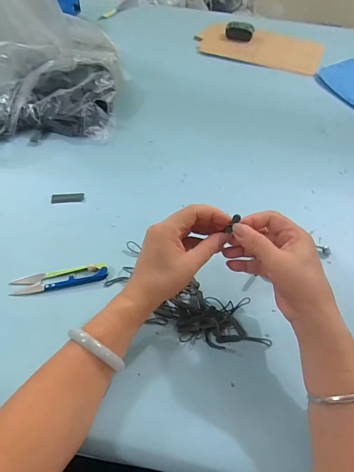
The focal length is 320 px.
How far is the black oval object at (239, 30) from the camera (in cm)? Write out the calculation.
Edge pixels: (225, 31), (254, 31)
Actual size ≈ 7.9 cm
Apparent size = 254 − 225 = 29 px
Distance = focal length × actual size / apparent size = 320 × 7.9 / 29 = 87.2 cm
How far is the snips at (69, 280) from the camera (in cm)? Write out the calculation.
Edge pixels: (11, 285), (107, 269)
Actual size ≈ 12.7 cm
Apparent size = √((107 − 11)² + (285 − 269)²) = 97 px
Distance = focal length × actual size / apparent size = 320 × 12.7 / 97 = 41.9 cm
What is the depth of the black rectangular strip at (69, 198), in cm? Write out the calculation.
Edge pixels: (50, 199), (84, 198)
Actual size ≈ 5.4 cm
Apparent size = √((84 − 50)² + (199 − 198)²) = 34 px
Distance = focal length × actual size / apparent size = 320 × 5.4 / 34 = 50.8 cm
